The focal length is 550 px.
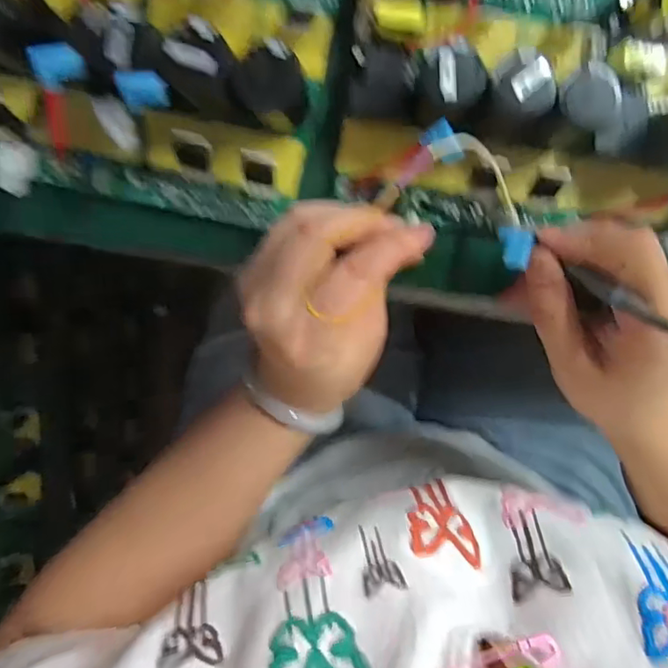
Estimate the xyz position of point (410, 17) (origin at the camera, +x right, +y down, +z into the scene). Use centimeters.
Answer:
(3.7, -15.2, 24.4)

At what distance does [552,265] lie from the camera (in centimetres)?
23.5

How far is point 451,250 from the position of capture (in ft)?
0.939

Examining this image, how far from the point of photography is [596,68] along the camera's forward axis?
0.712ft

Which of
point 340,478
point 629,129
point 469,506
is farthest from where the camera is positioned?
point 340,478

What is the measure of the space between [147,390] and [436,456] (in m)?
0.570

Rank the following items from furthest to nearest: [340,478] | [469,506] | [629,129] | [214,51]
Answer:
[340,478] > [469,506] > [629,129] > [214,51]

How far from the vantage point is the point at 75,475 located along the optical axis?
709 mm

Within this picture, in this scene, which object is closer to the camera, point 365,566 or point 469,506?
point 365,566

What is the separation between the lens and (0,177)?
25.7cm

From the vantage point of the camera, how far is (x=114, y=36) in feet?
0.727

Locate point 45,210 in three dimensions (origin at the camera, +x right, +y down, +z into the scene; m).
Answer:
(-0.145, -0.066, 0.295)

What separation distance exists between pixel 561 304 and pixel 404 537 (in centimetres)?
13.7

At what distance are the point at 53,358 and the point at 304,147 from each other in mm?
497

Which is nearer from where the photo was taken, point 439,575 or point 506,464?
point 439,575

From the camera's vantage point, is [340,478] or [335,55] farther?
[340,478]

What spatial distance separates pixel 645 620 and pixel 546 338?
13.0cm

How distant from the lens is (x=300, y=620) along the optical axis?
0.248 meters

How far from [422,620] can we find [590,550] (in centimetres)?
9.5

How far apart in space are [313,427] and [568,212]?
0.596 ft

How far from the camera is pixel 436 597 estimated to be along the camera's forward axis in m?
0.265

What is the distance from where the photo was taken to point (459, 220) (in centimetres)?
27.8

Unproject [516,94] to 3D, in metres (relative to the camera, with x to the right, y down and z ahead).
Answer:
(0.079, -0.104, 0.220)
